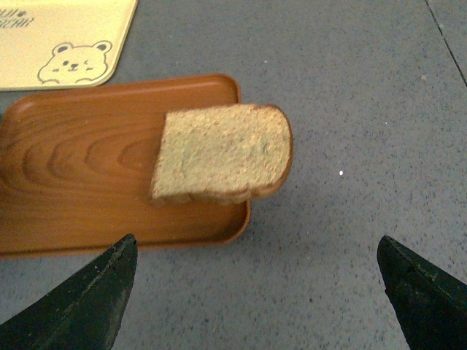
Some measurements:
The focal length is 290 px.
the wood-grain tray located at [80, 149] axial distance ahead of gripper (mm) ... 245
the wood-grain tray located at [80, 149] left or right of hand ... left
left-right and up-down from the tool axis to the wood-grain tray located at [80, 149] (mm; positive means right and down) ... [-195, 75]
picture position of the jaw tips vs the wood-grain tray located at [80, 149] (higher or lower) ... lower
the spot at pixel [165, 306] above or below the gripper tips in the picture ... below
